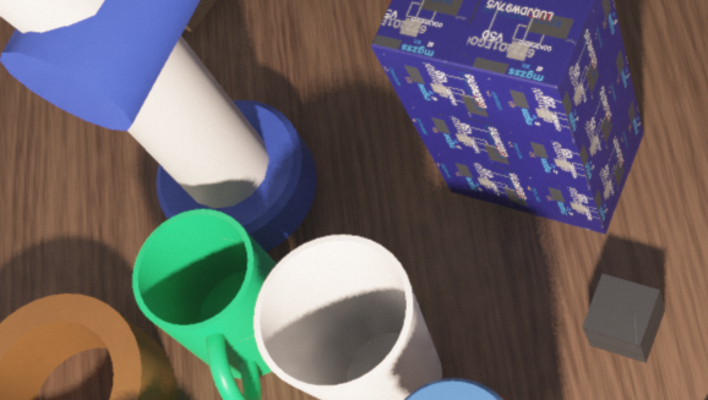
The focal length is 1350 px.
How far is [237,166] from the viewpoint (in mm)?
737

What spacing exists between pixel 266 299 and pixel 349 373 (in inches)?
4.03

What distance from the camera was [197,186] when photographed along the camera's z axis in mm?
739

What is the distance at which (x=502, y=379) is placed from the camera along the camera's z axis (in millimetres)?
711

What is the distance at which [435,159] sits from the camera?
0.73 metres

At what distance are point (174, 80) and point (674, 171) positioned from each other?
0.900 ft

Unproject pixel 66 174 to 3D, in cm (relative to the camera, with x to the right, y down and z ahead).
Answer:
(-18.2, -1.6, 85.0)

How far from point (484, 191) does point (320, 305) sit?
0.12 m

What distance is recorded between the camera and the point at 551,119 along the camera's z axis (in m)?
0.62

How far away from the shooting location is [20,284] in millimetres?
826

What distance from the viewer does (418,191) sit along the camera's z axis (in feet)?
2.53

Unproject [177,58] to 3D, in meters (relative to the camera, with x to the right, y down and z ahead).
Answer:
(-0.086, -0.069, 0.656)

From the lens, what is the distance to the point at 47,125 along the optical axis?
2.855 ft
